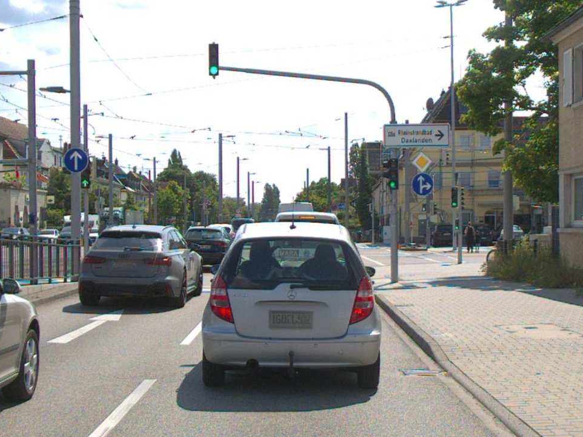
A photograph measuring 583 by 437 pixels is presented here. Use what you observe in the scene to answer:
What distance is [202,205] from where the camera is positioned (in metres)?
73.4

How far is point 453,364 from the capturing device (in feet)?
36.2

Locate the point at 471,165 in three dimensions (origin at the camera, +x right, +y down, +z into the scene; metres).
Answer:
(14.54, -4.13, 78.64)

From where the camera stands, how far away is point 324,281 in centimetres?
998

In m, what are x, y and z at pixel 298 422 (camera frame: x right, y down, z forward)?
(0.05, 1.55, 7.70)

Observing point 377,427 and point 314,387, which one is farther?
point 314,387

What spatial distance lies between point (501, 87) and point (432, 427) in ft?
70.6

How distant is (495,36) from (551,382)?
21.4 meters

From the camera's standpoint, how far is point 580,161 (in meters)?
23.6

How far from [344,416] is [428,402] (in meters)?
1.04

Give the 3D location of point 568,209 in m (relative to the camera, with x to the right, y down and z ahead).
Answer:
(7.09, -0.22, 24.83)

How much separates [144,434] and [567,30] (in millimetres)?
19642

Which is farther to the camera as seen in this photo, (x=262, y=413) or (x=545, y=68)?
(x=545, y=68)

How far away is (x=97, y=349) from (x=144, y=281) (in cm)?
510

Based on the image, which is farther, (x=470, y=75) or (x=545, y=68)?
(x=545, y=68)

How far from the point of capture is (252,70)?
86.4 feet

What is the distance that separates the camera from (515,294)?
19.5 metres

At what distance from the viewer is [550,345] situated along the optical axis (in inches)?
469

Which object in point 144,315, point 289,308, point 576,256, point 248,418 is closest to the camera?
point 248,418

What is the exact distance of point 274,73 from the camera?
2633 cm

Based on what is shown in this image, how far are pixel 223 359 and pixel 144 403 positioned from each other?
80 cm

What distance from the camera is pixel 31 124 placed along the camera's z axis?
66.9 ft

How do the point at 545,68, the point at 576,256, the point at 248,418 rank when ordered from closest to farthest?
the point at 248,418 < the point at 576,256 < the point at 545,68
